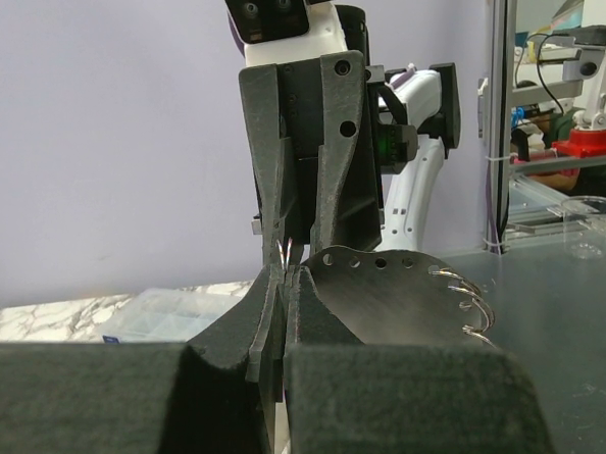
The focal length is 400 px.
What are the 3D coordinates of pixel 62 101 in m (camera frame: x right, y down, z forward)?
(-0.425, -0.222, 0.701)

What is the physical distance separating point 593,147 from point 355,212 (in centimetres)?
131.7

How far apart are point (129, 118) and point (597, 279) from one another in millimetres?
840

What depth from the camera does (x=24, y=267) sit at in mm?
822

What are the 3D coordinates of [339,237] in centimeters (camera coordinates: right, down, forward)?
(1.7, 0.5, 19.1)

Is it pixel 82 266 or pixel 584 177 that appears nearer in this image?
pixel 82 266

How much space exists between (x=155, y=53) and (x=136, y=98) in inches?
3.35

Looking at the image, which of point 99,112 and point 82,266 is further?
point 82,266

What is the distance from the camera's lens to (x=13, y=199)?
76.7cm

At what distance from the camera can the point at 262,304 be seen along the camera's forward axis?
0.106 m

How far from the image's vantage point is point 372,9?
65.0cm

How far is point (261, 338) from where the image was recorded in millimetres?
84

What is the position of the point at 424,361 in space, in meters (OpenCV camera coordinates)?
(0.010, 0.011, 0.033)

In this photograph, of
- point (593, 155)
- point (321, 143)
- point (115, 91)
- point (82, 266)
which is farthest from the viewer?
point (593, 155)

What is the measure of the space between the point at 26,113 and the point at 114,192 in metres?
0.199

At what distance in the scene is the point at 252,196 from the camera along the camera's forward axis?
76.6 centimetres

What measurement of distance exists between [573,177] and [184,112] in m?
1.504

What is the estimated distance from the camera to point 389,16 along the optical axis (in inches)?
25.78

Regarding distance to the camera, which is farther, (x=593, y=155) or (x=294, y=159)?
(x=593, y=155)

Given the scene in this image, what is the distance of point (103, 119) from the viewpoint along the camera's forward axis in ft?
2.339

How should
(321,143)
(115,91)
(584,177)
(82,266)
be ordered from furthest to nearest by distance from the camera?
(584,177) → (82,266) → (115,91) → (321,143)

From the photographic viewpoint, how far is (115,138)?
2.380 ft

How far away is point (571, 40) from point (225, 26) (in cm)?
60.6
